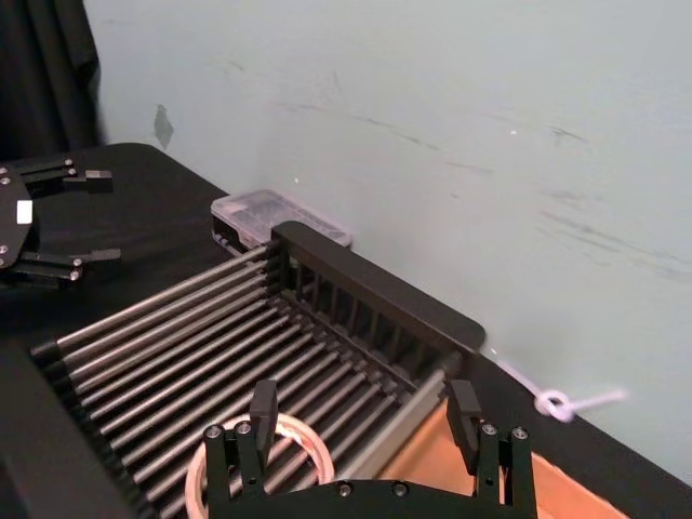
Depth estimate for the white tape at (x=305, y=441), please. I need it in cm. 29.7 centimetres
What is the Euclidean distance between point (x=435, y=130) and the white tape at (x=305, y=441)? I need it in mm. 271 millimetres
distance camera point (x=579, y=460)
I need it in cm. 32.9 centimetres
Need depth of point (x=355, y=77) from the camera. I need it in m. 0.407 metres
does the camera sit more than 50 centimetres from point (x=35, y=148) yes
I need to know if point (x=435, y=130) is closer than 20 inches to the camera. yes
